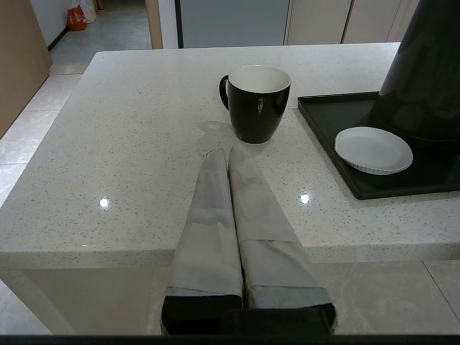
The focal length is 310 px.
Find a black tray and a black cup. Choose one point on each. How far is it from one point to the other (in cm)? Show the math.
Black tray: at (441, 171), depth ~ 42.5 cm
Black cup: at (254, 99), depth ~ 42.2 cm
Gap across the image ~ 27.8 cm
Depth gap = 42.5 - 42.2 = 0.3 cm
Total distance = sqrt(gap across the image**2 + depth gap**2) = sqrt(27.8**2 + 0.3**2) = 27.8 cm
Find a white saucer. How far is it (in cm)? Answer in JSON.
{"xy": [373, 150], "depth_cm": 45.8}
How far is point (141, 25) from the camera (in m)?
3.659
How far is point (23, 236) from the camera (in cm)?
37.1
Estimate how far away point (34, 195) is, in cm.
41.5
